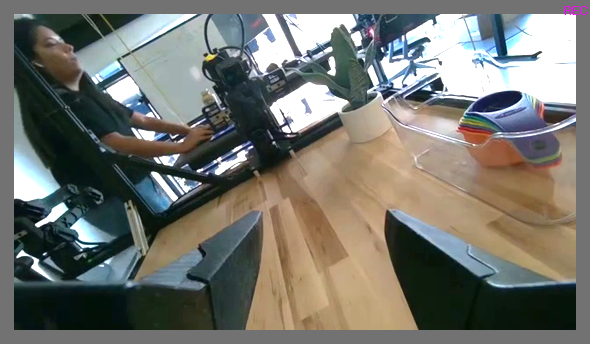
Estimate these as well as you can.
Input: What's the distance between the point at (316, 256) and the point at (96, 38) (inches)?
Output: 148
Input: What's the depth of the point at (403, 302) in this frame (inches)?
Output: 10
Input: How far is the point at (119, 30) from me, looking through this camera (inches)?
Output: 117
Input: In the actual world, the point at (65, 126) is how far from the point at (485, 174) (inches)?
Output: 32
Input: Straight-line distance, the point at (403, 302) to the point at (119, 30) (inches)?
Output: 147
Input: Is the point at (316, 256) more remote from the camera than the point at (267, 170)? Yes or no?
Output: no
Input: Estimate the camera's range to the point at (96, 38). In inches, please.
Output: 119
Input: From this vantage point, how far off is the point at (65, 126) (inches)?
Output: 25
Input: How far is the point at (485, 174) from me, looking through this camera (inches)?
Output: 14
